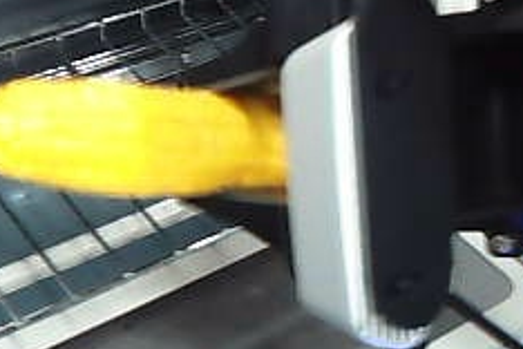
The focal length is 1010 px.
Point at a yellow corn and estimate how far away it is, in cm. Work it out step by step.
Location: (99, 137)
Opposite edges: (121, 83), (121, 195)
Span in the image = 195 − 83 = 112 px
True span ≈ 2.9 cm
Depth = focal length × true span / span in the image = 1010 × 2.9 / 112 = 26.2 cm
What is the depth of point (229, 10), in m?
0.599
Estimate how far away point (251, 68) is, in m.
0.271
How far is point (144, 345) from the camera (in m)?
0.472
